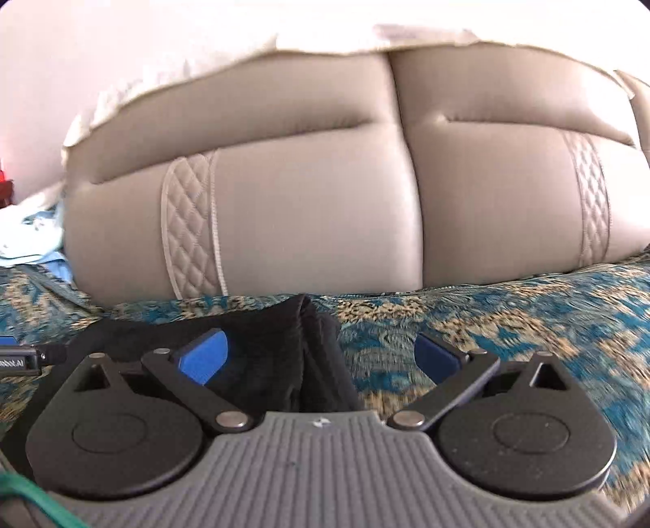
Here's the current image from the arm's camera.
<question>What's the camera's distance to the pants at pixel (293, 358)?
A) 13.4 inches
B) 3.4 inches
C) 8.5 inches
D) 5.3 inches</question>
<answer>C) 8.5 inches</answer>
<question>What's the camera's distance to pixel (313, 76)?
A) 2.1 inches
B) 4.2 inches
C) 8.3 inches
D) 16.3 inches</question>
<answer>D) 16.3 inches</answer>
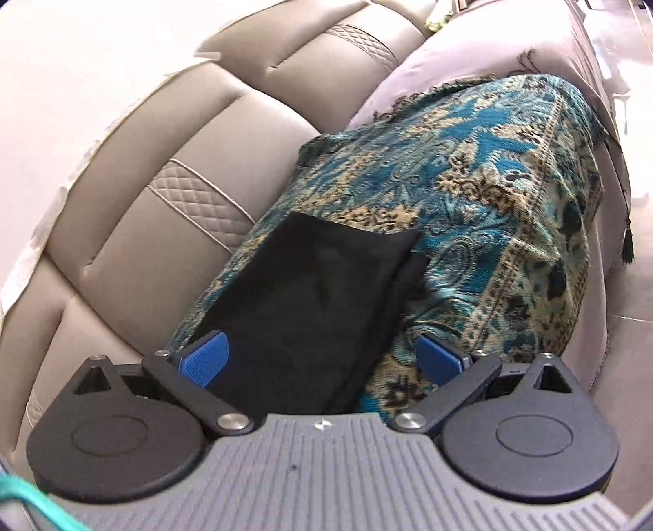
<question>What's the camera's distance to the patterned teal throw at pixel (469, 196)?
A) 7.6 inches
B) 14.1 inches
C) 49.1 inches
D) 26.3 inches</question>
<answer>A) 7.6 inches</answer>
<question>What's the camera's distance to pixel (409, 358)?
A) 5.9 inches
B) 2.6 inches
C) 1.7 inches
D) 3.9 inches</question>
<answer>A) 5.9 inches</answer>
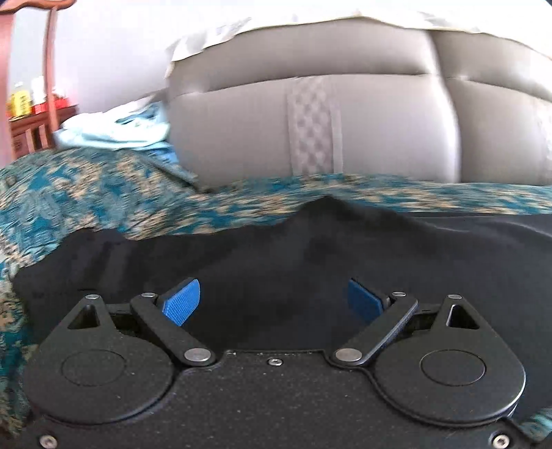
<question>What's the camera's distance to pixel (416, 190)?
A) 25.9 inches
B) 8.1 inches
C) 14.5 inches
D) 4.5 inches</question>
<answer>C) 14.5 inches</answer>
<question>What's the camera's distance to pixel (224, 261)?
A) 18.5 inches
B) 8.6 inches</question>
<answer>B) 8.6 inches</answer>
